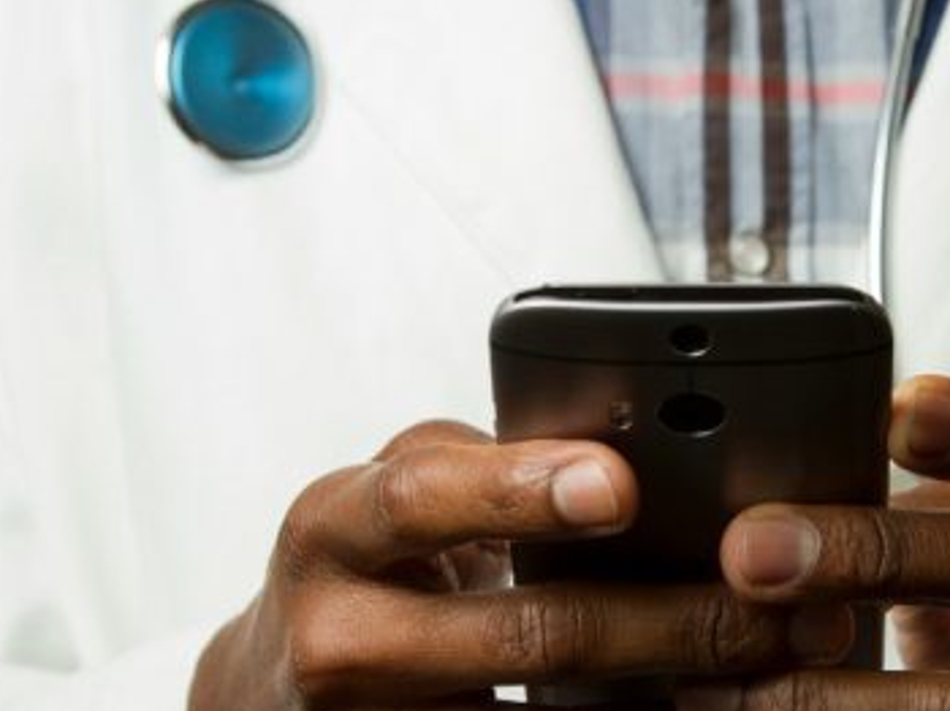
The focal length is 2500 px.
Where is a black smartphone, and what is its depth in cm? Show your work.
Pixel: (696, 416)
Edge pixels: (500, 438), (891, 383)
Apparent size = sqrt((891 - 500)^2 + (438 - 383)^2) = 395 px
Physical size: about 7.1 cm
Depth = focal length * physical size / apparent size = 2500 * 7.1 / 395 = 44.9 cm
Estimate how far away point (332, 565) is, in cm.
48.6
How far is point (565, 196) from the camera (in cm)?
65.9
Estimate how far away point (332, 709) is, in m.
0.496
